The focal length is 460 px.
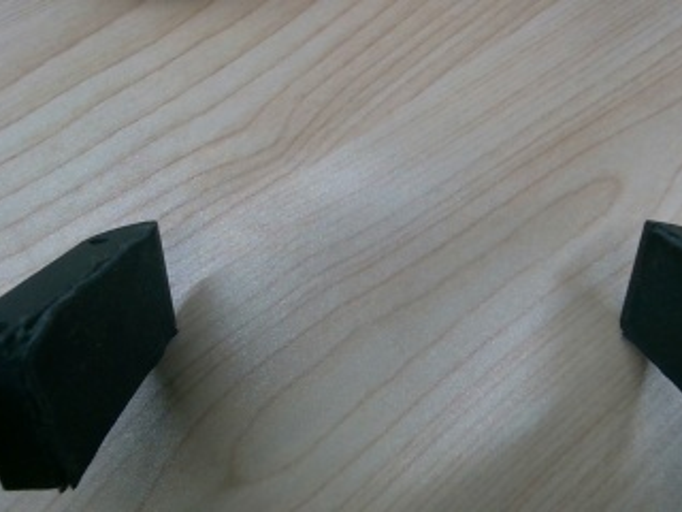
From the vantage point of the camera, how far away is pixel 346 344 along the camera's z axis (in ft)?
0.332

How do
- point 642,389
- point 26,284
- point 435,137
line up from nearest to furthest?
point 26,284 < point 642,389 < point 435,137

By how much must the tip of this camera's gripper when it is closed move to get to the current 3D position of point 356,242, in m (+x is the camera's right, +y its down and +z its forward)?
(-0.007, 0.001, 0.002)

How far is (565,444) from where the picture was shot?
91 millimetres

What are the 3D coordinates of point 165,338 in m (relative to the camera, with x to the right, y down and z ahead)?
(-0.035, 0.016, 0.095)

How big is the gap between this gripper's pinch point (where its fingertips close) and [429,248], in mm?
10

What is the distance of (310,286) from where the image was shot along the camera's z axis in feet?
0.348

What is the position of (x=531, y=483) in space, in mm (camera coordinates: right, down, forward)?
(38, 45, 89)

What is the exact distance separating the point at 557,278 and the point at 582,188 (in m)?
0.025

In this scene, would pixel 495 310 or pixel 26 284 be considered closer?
pixel 26 284

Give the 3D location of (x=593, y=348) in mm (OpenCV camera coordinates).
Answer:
(55, 20, 98)

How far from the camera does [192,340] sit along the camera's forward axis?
0.338 feet

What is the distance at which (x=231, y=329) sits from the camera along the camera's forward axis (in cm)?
10.3

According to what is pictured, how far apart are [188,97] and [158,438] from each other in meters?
0.085

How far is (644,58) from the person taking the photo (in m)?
0.125

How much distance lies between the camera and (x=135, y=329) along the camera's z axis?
0.079m

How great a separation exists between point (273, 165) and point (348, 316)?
43mm

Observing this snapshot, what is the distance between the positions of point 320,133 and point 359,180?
17 mm

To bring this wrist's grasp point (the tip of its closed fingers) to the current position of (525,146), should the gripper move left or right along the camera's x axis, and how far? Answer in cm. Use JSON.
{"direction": "right", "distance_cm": 3.6}

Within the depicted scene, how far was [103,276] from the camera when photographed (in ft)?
0.231

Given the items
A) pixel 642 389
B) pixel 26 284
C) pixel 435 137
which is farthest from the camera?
pixel 435 137

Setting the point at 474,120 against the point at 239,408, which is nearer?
the point at 239,408

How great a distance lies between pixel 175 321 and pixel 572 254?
0.301 feet

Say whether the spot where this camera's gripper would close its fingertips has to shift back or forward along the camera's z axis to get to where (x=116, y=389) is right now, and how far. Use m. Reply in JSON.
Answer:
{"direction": "back", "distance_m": 0.033}

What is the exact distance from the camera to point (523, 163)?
0.115 m

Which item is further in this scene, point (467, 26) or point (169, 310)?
point (467, 26)

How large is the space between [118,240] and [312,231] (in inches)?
1.71
